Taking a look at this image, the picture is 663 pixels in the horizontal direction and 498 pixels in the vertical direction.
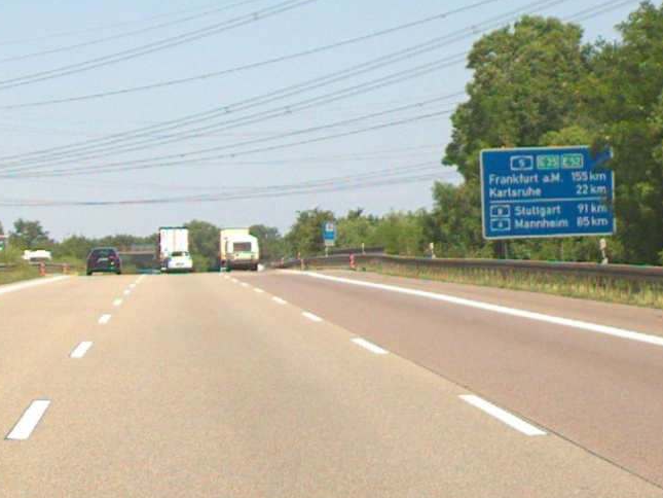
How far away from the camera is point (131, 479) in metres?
21.6

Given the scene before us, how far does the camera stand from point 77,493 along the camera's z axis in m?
20.5

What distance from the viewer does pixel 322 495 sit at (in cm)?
2022

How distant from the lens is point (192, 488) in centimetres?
2083

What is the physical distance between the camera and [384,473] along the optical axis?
21.8 m

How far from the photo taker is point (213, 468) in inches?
889
